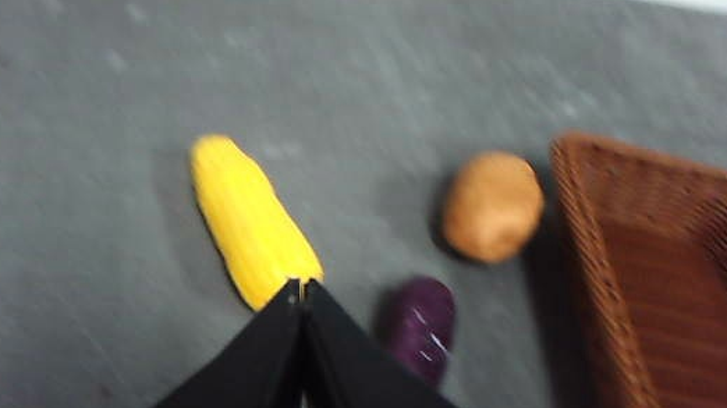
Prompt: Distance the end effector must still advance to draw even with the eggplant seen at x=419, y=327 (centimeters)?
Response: 17 centimeters

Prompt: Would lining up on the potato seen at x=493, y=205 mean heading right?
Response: yes

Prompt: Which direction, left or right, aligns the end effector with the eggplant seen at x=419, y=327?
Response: right

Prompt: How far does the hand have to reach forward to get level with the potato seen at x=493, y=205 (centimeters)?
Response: 25 centimeters

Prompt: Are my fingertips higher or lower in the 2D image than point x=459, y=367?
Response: higher

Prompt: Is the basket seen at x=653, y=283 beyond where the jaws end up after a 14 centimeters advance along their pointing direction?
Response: yes

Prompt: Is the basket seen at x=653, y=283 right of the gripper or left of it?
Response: right

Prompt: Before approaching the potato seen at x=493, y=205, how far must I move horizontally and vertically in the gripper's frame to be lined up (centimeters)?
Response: 12 centimeters to the right and 9 centimeters down

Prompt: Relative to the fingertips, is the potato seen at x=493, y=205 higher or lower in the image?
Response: higher

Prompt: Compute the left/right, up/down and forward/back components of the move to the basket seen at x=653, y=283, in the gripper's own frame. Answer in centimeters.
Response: 25 centimeters to the right, 16 centimeters down and 29 centimeters forward

